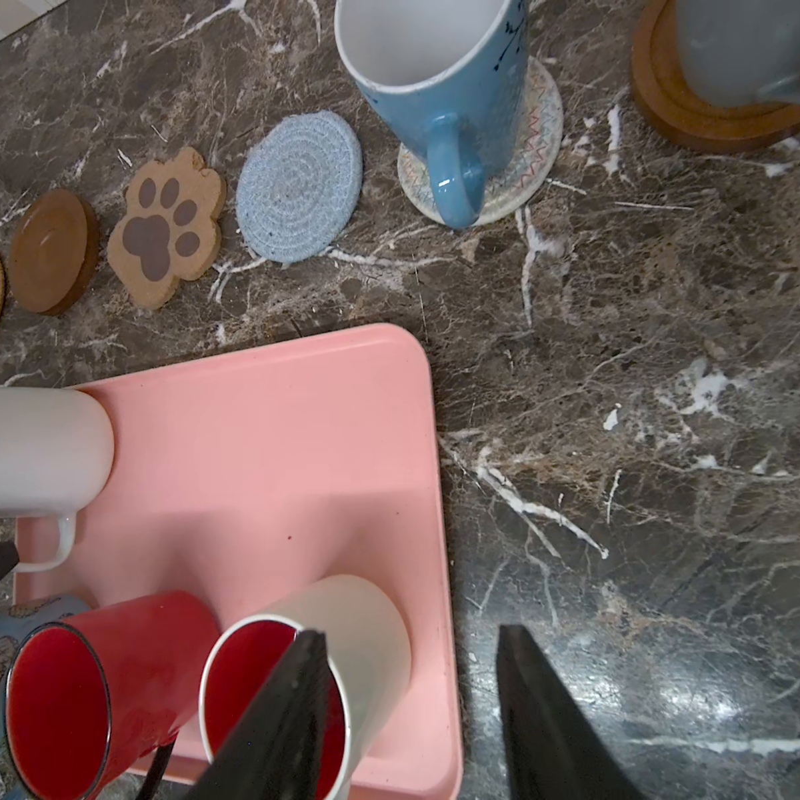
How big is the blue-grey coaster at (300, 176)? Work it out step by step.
Actual size ≈ 10.9 cm
Opposite edges: (264, 257), (335, 114)
Apparent size = √((335 - 264)² + (257 - 114)²) = 160 px
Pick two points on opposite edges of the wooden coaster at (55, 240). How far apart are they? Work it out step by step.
Actual size ≈ 10.6 cm
Opposite edges: (33, 310), (75, 195)
Apparent size = √((75 - 33)² + (310 - 195)²) = 122 px
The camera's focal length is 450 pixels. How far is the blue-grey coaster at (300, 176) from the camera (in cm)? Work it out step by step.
Depth = focal length × actual size / apparent size = 450 × 10.9 / 160 = 30.7 cm
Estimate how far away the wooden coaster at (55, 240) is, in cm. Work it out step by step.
Depth = focal length × actual size / apparent size = 450 × 10.6 / 122 = 39.1 cm
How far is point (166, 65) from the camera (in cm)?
39.7
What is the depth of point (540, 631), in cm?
24.7
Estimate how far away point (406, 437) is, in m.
0.28
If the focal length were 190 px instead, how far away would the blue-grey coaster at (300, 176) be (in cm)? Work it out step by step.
Depth = focal length × actual size / apparent size = 190 × 10.9 / 160 = 12.9 cm
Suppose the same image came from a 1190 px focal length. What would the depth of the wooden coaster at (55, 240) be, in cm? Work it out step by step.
Depth = focal length × actual size / apparent size = 1190 × 10.6 / 122 = 103.4 cm
